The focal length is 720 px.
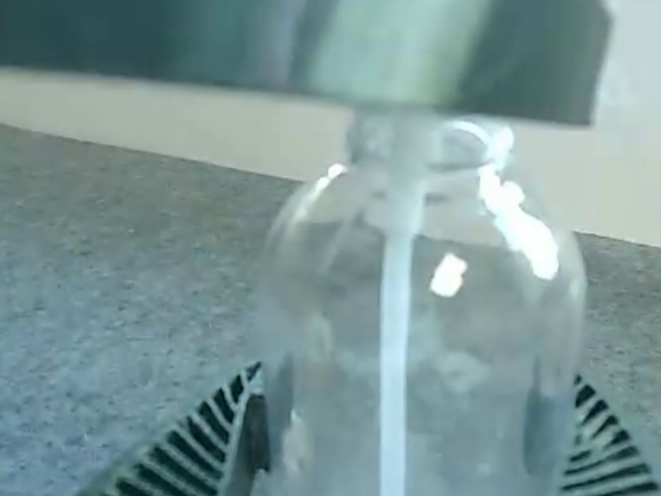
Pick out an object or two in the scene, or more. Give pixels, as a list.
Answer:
- clear bottle (421, 328)
- thin white tube (391, 378)

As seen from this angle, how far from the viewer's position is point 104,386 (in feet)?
1.14

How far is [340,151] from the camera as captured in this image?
532 mm

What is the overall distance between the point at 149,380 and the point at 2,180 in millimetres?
298

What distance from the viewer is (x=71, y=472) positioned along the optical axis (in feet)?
0.99

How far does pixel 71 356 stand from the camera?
1.214ft

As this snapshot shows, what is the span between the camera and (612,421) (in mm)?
93

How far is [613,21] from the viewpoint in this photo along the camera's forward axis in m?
0.41

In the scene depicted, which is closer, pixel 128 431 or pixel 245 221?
pixel 128 431

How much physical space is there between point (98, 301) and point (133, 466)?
339mm

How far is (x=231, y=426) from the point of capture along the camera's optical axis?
0.345ft

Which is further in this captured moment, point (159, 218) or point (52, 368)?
point (159, 218)

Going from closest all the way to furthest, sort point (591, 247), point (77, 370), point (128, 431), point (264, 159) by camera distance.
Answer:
point (128, 431)
point (77, 370)
point (591, 247)
point (264, 159)

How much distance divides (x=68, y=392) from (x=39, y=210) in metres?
0.22

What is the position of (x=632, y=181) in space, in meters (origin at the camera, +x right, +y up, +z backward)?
(0.186, 0.041, -0.437)

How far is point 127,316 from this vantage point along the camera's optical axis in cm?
40.0

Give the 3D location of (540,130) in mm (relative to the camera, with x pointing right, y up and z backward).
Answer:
(133, 75, -452)

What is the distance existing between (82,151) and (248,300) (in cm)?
29.1
